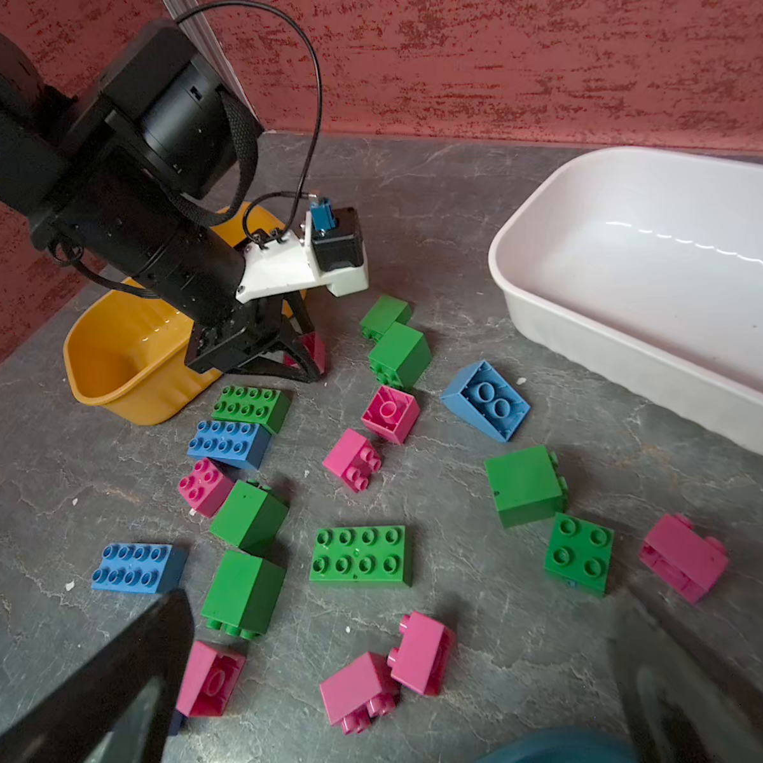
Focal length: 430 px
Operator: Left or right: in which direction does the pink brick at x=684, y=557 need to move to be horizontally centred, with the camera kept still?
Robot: Left
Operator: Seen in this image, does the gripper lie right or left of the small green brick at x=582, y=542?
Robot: Left
